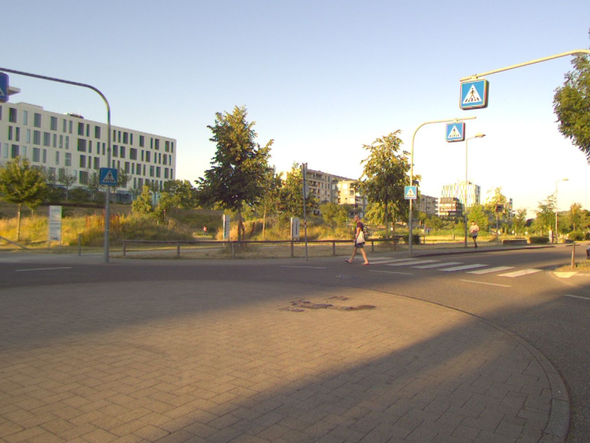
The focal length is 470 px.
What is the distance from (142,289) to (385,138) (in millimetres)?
19978

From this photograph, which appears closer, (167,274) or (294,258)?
(167,274)

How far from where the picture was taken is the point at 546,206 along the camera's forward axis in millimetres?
75093

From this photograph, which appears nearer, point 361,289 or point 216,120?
point 361,289

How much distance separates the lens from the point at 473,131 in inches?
1215

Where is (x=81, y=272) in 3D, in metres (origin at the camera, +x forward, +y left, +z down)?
(12.54, 5.67, 1.29)

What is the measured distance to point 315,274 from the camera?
12025mm

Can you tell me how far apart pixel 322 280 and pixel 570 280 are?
698 centimetres

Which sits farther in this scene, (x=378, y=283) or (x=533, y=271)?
(x=533, y=271)

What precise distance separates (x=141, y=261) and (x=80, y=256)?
11.5ft

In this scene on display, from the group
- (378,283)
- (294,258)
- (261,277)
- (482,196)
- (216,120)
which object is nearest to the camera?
(378,283)

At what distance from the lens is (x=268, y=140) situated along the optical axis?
2186cm

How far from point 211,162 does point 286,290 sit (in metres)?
13.5

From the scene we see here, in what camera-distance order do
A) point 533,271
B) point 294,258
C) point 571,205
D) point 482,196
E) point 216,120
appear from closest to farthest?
point 533,271, point 294,258, point 216,120, point 482,196, point 571,205

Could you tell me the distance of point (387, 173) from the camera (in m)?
27.5

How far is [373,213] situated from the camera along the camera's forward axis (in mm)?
38011

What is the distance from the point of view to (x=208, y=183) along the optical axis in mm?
20320

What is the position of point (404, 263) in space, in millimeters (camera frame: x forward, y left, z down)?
(16011, -3796, 1381)

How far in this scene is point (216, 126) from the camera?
22.1 m

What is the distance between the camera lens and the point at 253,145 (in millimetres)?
22102

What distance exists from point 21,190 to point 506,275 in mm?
27514

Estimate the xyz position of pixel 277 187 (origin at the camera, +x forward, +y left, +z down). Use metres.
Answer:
(39.84, 1.52, -2.76)

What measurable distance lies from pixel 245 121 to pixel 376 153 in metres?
7.82
